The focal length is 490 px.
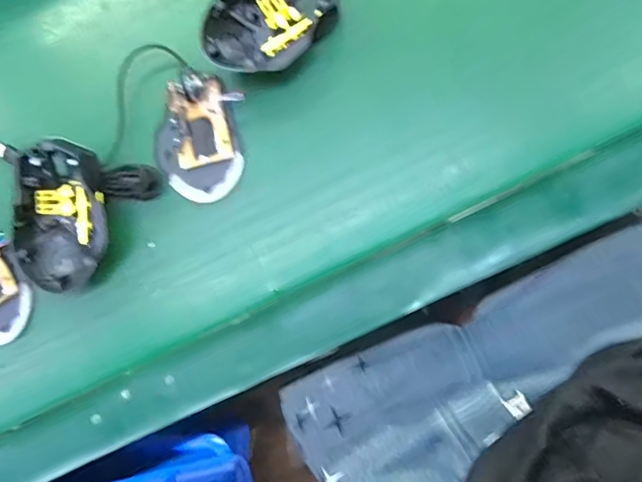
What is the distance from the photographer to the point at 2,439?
403 mm

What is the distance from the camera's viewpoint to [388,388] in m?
0.47

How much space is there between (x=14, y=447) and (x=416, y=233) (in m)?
0.38

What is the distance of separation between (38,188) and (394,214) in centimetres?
29.0

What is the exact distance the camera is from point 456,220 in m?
0.39

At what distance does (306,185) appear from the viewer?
0.40 metres

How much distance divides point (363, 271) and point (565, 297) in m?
0.19

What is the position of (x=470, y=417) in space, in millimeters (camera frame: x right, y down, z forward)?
(117, 138, 397)

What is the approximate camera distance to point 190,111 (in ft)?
1.33

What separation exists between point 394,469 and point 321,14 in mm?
372

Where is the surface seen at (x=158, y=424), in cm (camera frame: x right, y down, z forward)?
(-13.2, 14.8, 39.4)

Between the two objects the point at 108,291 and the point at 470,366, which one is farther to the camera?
the point at 470,366

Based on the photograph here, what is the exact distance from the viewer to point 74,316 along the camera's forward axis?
40.4 cm

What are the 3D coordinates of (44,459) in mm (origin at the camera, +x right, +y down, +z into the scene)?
(-228, 179, 395)

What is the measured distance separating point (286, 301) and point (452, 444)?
17.2 cm

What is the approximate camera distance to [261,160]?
40.2cm

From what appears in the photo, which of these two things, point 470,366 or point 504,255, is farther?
point 470,366

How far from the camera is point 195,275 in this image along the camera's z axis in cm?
40.2

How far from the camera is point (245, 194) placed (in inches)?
15.78

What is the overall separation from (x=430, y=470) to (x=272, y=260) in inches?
8.26
